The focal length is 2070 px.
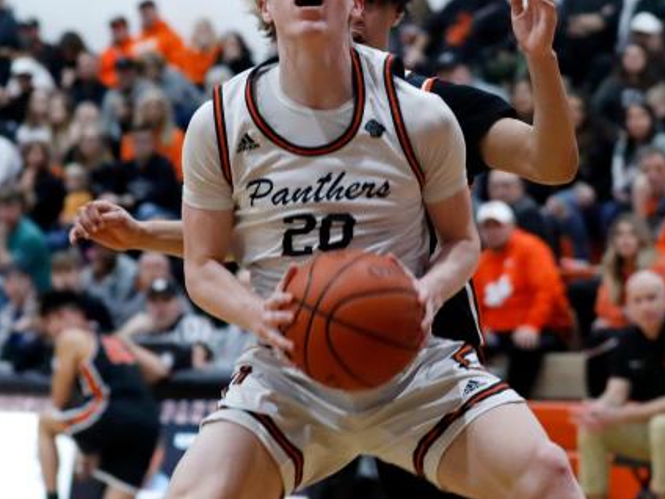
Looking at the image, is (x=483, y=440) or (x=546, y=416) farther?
(x=546, y=416)

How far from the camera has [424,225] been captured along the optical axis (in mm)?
4031

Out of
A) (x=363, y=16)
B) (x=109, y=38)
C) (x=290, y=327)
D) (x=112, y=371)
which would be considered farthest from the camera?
(x=109, y=38)

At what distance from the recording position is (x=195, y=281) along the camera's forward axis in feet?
12.9

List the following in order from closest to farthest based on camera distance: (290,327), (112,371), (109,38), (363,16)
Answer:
1. (290,327)
2. (363,16)
3. (112,371)
4. (109,38)

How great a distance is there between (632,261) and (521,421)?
8782 mm

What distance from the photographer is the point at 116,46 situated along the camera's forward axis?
2125cm

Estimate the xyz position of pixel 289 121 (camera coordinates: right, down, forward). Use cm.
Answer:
(-8, -24, 390)

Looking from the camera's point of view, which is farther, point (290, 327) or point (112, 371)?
point (112, 371)

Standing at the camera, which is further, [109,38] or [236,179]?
[109,38]

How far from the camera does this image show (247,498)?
3.70m

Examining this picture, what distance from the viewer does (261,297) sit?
158 inches

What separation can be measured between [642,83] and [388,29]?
11.5m

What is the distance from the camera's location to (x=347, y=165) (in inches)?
153

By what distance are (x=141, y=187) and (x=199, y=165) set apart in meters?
13.3

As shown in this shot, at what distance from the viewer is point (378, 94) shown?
3.94 meters

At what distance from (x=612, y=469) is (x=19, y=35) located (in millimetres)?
12114

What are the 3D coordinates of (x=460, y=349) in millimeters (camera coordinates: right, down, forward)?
(244, 190, 3946)

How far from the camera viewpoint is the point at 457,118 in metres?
4.19

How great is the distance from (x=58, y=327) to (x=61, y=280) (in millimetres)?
1480

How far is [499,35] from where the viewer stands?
17831 mm

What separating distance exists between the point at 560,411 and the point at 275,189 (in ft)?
28.2

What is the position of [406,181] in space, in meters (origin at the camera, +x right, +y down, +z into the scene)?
(0.14, -0.13, 3.93)
